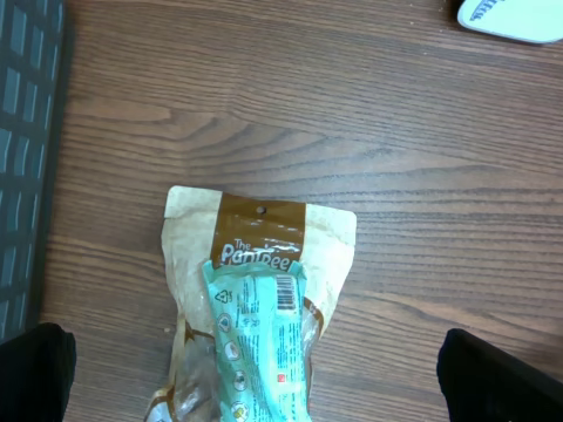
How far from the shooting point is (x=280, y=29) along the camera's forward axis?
32.0 centimetres

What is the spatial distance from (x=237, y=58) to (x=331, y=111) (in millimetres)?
91

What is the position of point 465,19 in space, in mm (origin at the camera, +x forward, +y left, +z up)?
(310, -144, 151)

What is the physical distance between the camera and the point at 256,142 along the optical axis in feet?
1.04

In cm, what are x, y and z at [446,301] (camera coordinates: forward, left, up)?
(32.3, -13.5, -7.5)

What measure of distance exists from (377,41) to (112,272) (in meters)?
0.29

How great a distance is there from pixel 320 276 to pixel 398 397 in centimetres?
12.3

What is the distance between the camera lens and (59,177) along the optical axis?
30.6 cm

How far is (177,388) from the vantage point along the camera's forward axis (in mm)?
284

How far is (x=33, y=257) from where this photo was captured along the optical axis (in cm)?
26.5

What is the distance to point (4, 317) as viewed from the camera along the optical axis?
0.757ft

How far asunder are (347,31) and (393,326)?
0.25 meters

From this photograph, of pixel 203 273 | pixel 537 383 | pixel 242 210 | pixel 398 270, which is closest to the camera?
pixel 537 383

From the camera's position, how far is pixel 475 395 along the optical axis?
84mm

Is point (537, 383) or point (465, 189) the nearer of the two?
point (537, 383)

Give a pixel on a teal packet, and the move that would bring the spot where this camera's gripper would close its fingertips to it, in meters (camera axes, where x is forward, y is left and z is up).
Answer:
(263, 340), offset (0.169, 0.005, -0.056)

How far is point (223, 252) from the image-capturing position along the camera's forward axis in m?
0.28

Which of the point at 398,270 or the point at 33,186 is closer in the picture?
the point at 33,186
